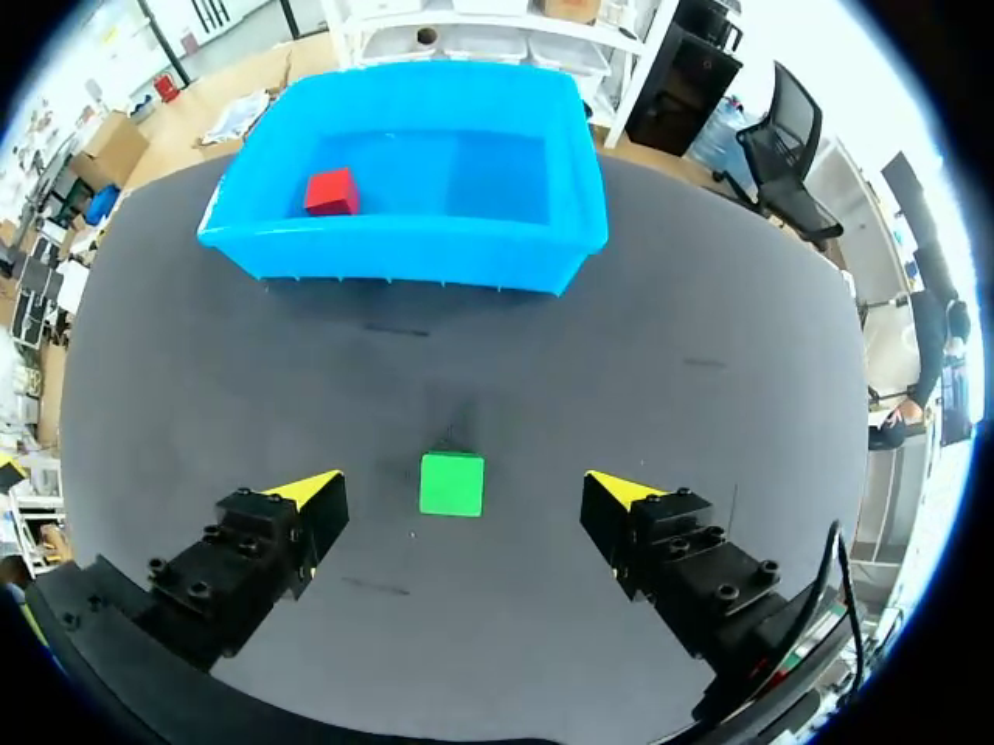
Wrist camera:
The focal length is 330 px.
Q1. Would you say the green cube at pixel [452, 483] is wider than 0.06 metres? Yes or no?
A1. no

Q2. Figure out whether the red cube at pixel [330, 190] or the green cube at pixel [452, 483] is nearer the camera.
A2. green cube

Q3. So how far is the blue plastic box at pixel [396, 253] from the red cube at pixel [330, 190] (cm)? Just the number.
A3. 8.0

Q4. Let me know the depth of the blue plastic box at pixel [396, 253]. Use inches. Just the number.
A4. 6.3

